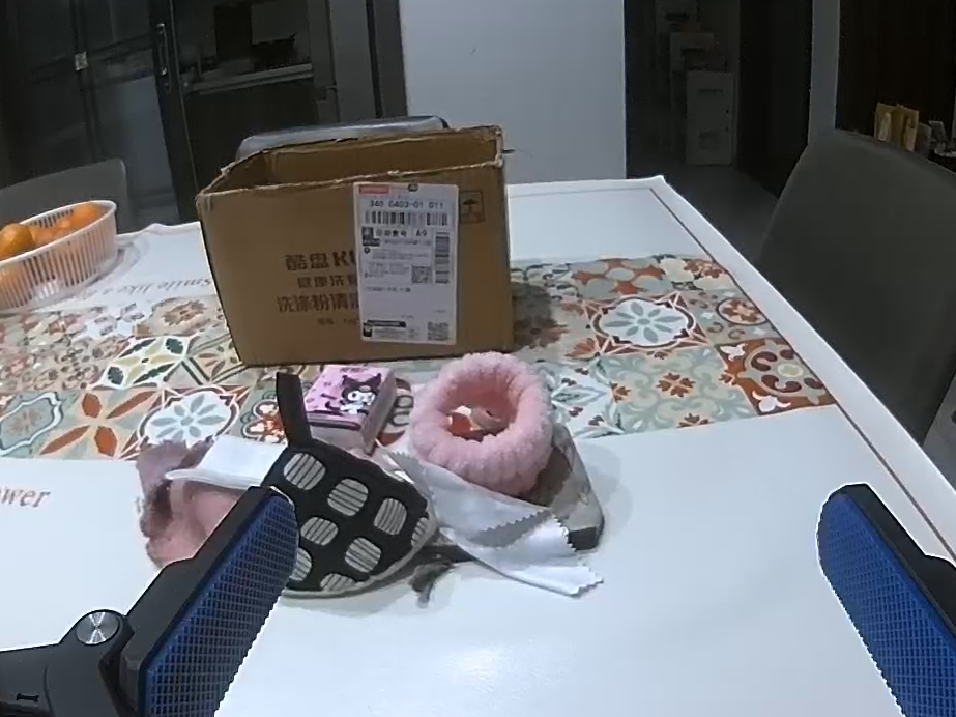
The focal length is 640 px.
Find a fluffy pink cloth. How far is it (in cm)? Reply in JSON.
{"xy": [496, 386], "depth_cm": 32.5}
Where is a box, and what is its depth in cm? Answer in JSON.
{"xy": [352, 247], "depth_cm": 43.5}
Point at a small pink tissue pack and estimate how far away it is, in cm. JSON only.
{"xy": [347, 405], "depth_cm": 38.2}
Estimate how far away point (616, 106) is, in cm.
165.0
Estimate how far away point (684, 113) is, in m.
3.642
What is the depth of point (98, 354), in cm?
50.1
